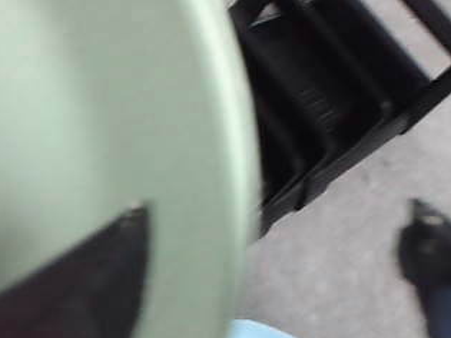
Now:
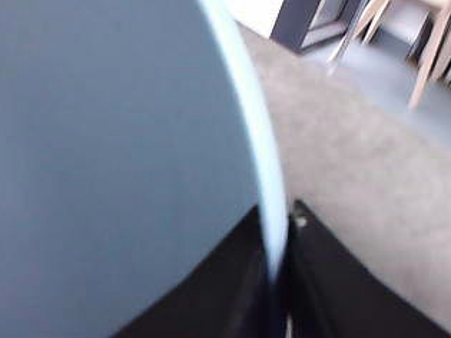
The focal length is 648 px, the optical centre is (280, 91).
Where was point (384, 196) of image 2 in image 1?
out of view
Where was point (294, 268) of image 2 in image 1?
on the gripper
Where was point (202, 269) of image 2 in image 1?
on the gripper
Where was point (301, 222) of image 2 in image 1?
on the gripper
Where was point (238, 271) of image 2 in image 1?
on the gripper
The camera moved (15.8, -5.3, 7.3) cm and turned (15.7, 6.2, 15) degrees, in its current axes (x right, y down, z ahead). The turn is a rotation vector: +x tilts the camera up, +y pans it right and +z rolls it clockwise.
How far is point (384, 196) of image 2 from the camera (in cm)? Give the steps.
In image 1: out of view, so can't triangulate
Depth ≈ 68.7 cm
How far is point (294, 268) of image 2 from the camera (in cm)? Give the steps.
In image 1: it moves with the camera, so can't triangulate
Depth ≈ 10.7 cm
